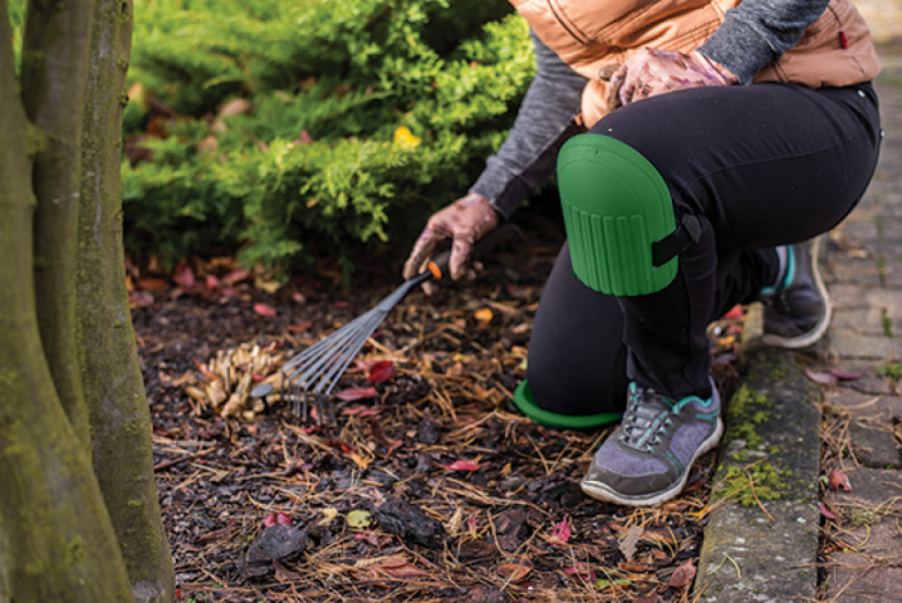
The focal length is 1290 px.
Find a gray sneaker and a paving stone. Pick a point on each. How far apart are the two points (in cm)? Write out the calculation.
Gray sneaker: pixel (653, 447), depth ≈ 176.4 cm
Paving stone: pixel (856, 271), depth ≈ 250.5 cm
Gap across the image ≈ 56.9 cm
Depth gap = 250.5 − 176.4 = 74.1 cm
Total distance = √(gap across the image² + depth gap²) = √(56.9² + 74.1²) = 93.4 cm
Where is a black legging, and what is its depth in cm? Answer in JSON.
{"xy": [741, 216], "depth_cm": 170.2}
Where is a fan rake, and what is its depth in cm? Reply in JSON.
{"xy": [352, 337], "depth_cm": 202.0}
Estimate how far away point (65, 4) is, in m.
1.204
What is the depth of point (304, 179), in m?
2.222
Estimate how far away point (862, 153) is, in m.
1.768
